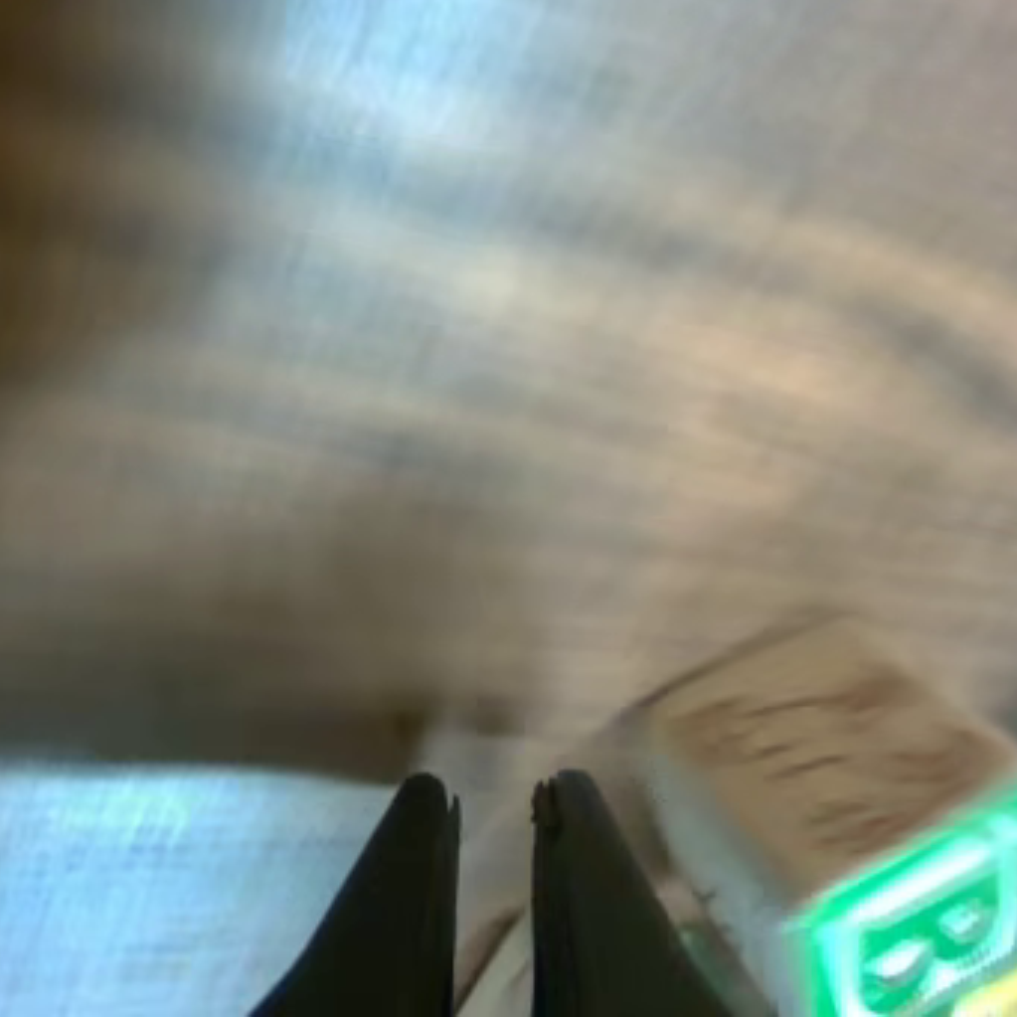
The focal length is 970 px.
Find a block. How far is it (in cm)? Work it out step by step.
Location: (857, 809)
Edges: (713, 915), (991, 724)
Apparent size = sqrt((991 - 713)^2 + (915 - 724)^2) = 337 px
Physical size: about 3.5 cm
Distance = focal length * physical size / apparent size = 970 * 3.5 / 337 = 10.1 cm
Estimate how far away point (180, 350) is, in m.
0.08
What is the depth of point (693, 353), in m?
0.09
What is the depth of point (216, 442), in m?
0.08
